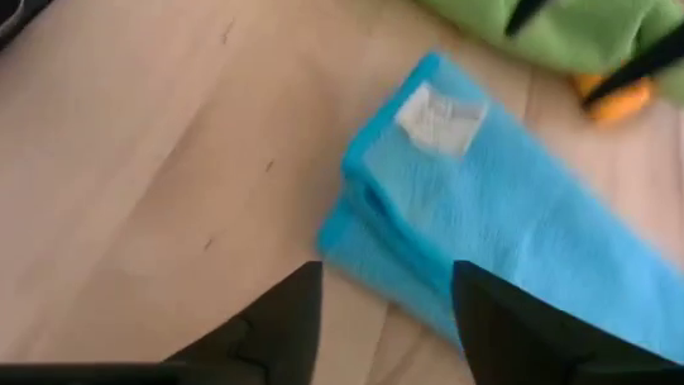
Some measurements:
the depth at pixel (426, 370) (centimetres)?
Looks like 14.7 cm.

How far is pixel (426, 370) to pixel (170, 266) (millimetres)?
96 mm or so.

